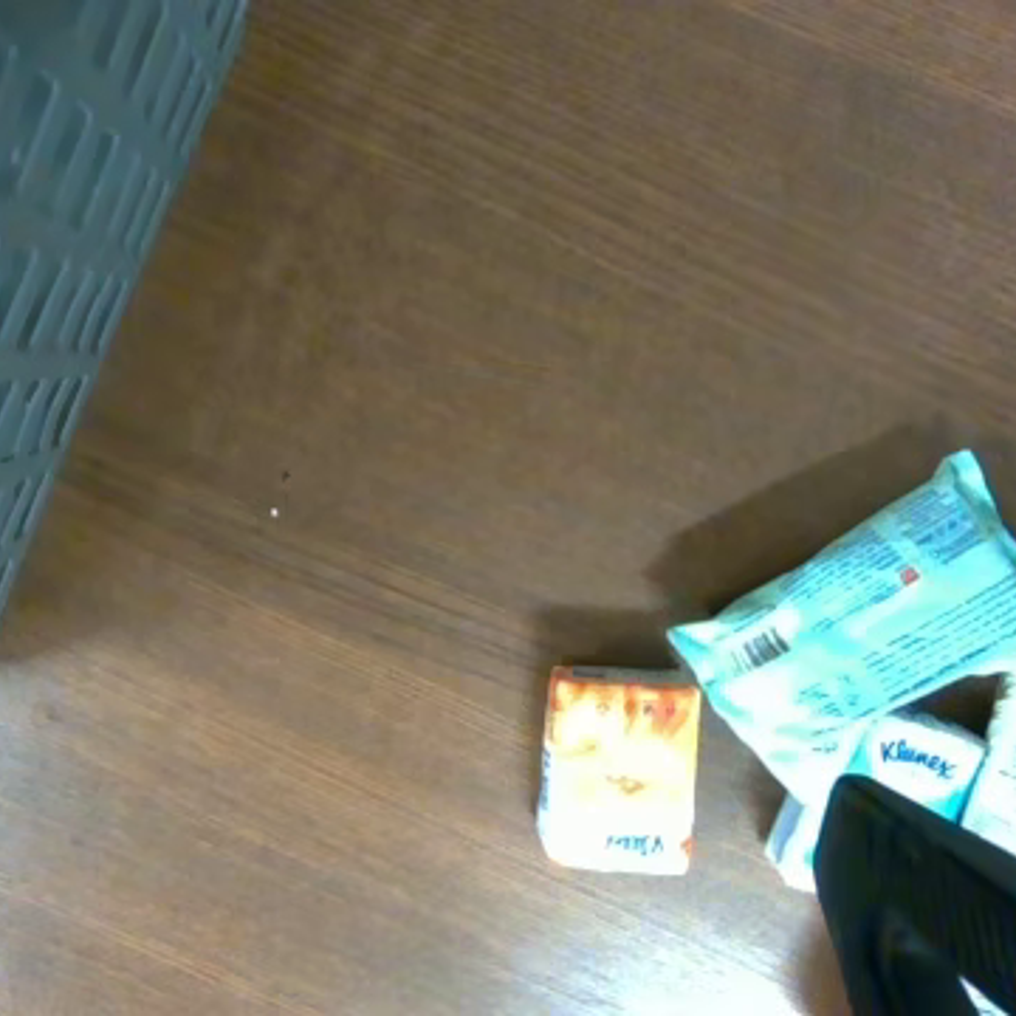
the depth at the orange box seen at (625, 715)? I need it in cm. 34.4 cm
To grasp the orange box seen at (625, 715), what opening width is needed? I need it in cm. 5.6 cm
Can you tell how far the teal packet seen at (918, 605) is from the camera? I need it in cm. 31.6 cm
